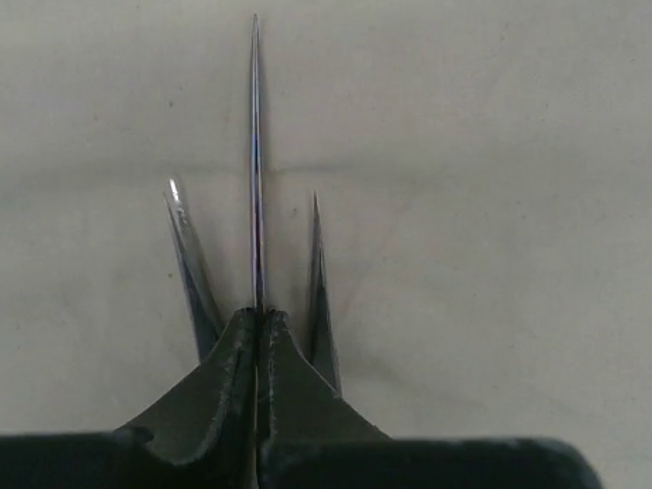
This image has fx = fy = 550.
Of point (555, 115) and point (601, 378), the one in front from the camera's view is point (555, 115).
The camera's distance to point (644, 375) is greater than its distance to point (183, 158) by 0.033 m.
The depth of point (190, 346) is 0.151 m.
In camera coordinates, point (277, 194) has a depth of 0.138 m.
Point (460, 252) is at a depth of 0.147 m.
